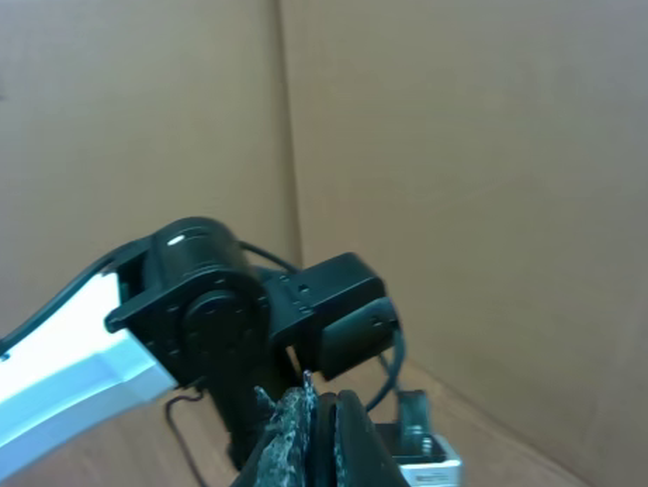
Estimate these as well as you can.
<question>Looking at this photo, is the point at <55, 265> or the point at <506, 335> farther from where the picture was taken? Answer in a sentence.</question>
<answer>Measured from the camera, the farther of the point at <55, 265> and the point at <506, 335> is the point at <55, 265>.</answer>
<question>Could you estimate how far the point at <100, 230> is from the camera? Answer in a sentence.</question>
<answer>The z-distance from the camera to the point at <100, 230> is 88.7 cm.</answer>
<question>What distance separates the point at <153, 261> from the camera? Answer in a sentence.</question>
<answer>The z-distance from the camera to the point at <153, 261> is 24.7 cm.</answer>
<question>Do you think the point at <83, 372> or the point at <465, 232> is closer to the camera? Answer in a sentence.</question>
<answer>Comparing the point at <83, 372> with the point at <465, 232>, the nearer to the camera is the point at <83, 372>.</answer>
